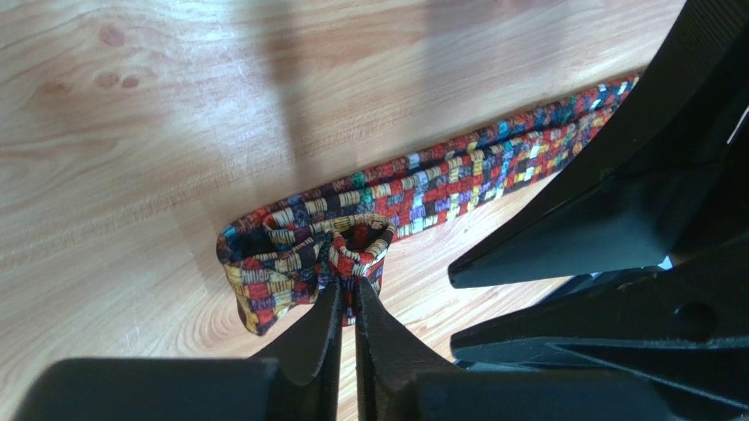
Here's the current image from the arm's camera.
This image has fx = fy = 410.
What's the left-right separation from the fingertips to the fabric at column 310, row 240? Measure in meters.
0.014 m to the left
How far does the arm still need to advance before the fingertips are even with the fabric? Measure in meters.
approx. 0.008 m
